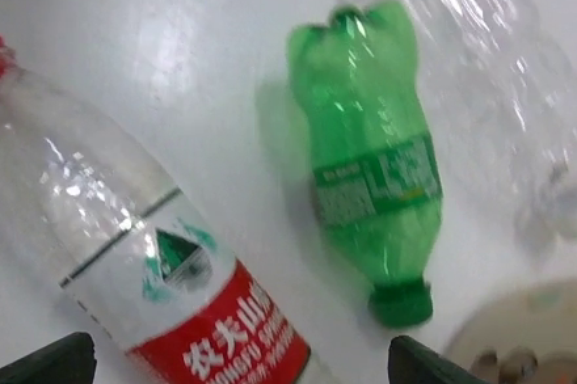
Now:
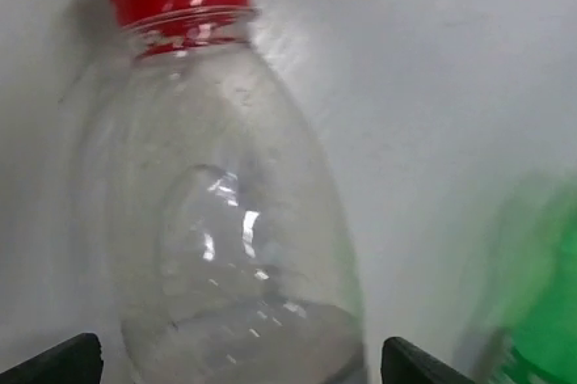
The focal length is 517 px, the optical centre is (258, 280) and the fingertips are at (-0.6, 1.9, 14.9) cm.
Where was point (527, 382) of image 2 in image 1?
[324, 179]
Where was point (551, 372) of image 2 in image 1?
[332, 163]
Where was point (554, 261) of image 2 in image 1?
[302, 108]
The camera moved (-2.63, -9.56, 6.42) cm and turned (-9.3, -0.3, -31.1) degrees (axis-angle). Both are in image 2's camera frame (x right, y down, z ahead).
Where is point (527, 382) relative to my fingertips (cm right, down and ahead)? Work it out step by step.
In image 1: (324, 179)
Lens distortion: small
Without the rotation = (324, 179) rotated by (9.3, 0.3, 31.1) degrees = (396, 145)
Parallax in y = 145 - 382 = -237 px
Pixels from centre = 145 - 280 = -135 px
Depth = (focal length * move down - pixels from centre * move ahead) / parallax = (517 * (-9.56) - (-135) * 6.42) / (-237) = (-4942.52 - (-866.7)) / (-237) = -4075.82 / (-237) = 17.2 cm
Right of the camera ≈ 9.1 cm
Down from the camera ≈ 3.4 cm
From the fingertips = (right, down, depth) - fingertips = (9.1, 3.4, 17.2) - (-0.6, 1.9, 14.9) = (9.7, 1.5, 2.3) cm
Between the fingers? no
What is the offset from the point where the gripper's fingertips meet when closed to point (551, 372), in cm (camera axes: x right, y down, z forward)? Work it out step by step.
In image 1: (332, 163)
Lens distortion: small
Without the rotation = (332, 163) rotated by (9.3, 0.3, 31.1) degrees = (413, 134)
Parallax in y = 134 - 372 = -238 px
Pixels from centre = 134 - 280 = -146 px
Depth = (focal length * move down - pixels from centre * move ahead) / parallax = (517 * (-9.56) - (-146) * 6.42) / (-238) = (-4942.52 - (-937.32)) / (-238) = -4005.2 / (-238) = 16.8 cm
Right of the camera = (x - centre x) * depth / focal length = (551 - 258) * 16.8 / 517 = 9.5 cm
Down from the camera = (y - centre y) * depth / focal length = (372 - 280) * 16.8 / 517 = 3.0 cm
From the fingertips = (right, down, depth) - fingertips = (9.5, 3.0, 16.8) - (-0.6, 1.9, 14.9) = (10.1, 1.1, 1.9) cm
Between the fingers? no
